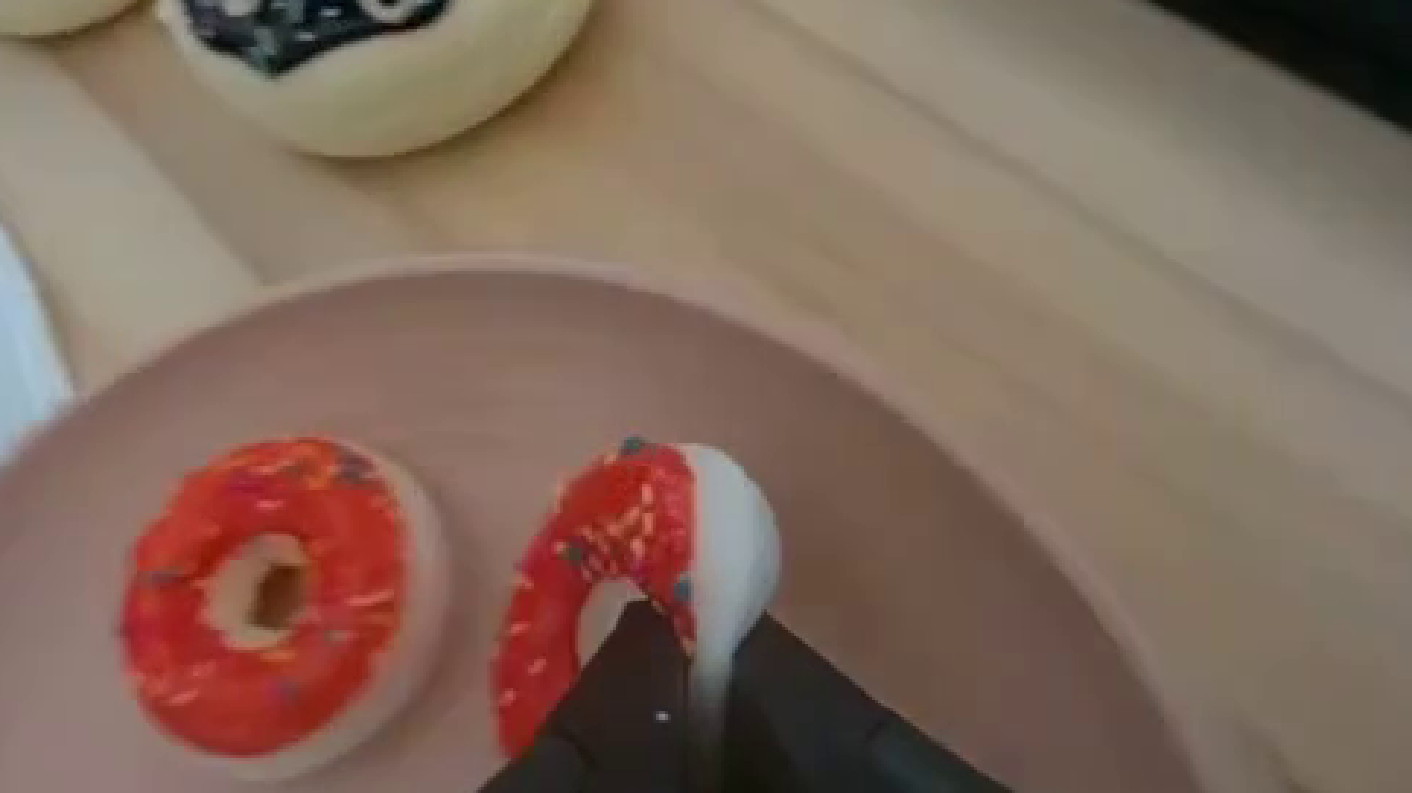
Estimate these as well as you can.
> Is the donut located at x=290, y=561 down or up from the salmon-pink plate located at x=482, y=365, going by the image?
Down
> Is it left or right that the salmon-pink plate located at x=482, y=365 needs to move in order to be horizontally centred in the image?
Right
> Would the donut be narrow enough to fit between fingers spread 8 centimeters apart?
Yes
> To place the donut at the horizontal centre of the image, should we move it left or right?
Right
